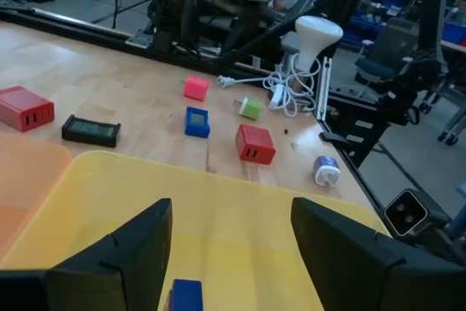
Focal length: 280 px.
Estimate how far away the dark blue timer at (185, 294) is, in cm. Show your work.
Real size ≈ 1.7 cm
Opposite edges: (169, 294), (202, 294)
Apparent size = 202 - 169 = 33 px
Distance from the camera = focal length · real size / apparent size = 280 · 1.7 / 33 = 14.4 cm
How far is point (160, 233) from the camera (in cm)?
8.7
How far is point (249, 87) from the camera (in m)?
0.644
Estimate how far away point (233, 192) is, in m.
0.238
